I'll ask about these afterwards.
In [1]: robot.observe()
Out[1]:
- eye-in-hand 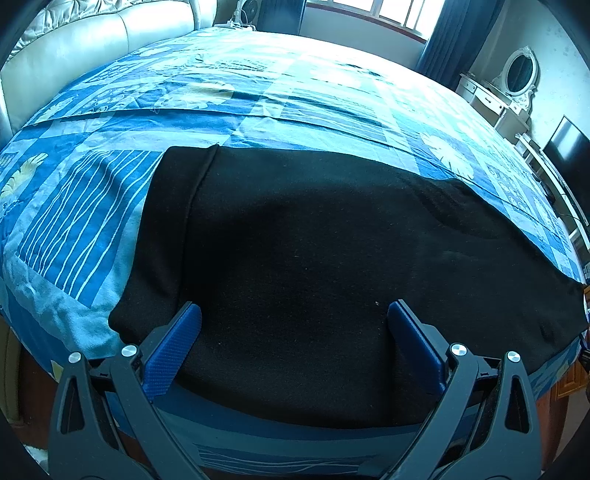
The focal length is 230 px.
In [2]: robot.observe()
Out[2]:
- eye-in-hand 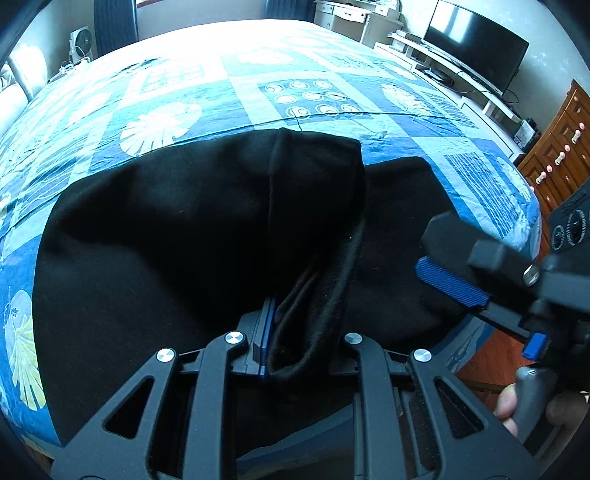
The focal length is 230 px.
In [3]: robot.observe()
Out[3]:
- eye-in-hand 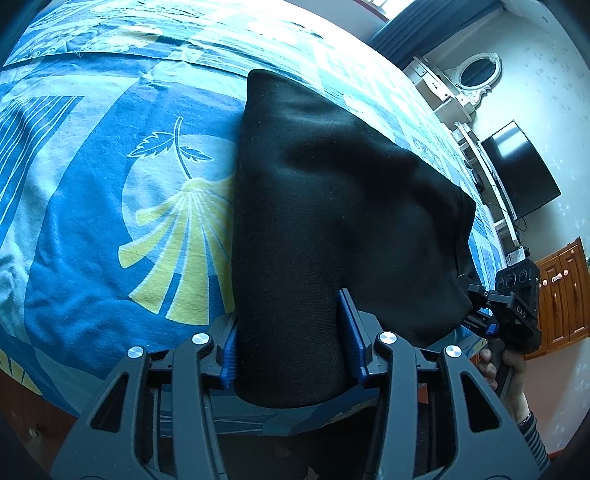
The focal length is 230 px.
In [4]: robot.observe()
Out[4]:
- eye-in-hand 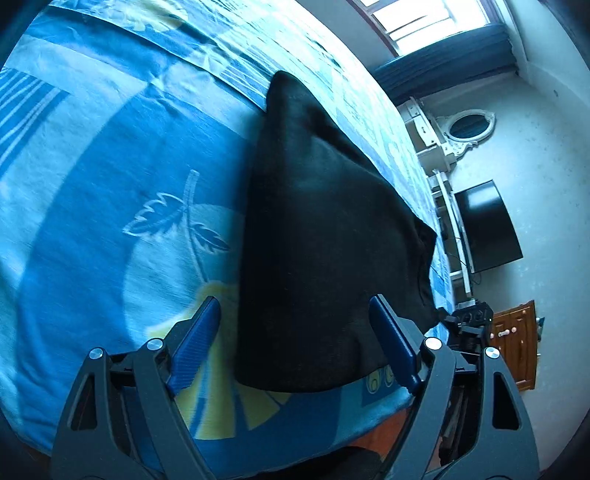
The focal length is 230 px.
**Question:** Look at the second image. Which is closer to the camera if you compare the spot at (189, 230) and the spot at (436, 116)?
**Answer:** Comparing the spot at (189, 230) and the spot at (436, 116), the smaller distance from the camera belongs to the spot at (189, 230).

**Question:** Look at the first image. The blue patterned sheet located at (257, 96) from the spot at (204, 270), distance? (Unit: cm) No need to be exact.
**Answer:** As the crow flies, the blue patterned sheet located at (257, 96) to the spot at (204, 270) is 29 centimetres.

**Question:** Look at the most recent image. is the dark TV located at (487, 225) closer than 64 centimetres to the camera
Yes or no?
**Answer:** No.

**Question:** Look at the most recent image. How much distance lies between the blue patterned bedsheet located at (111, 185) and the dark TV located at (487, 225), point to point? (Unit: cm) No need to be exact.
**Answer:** The straight-line distance between the blue patterned bedsheet located at (111, 185) and the dark TV located at (487, 225) is 227 centimetres.

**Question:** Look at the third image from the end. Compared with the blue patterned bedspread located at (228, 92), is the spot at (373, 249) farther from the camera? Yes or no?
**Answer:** No.

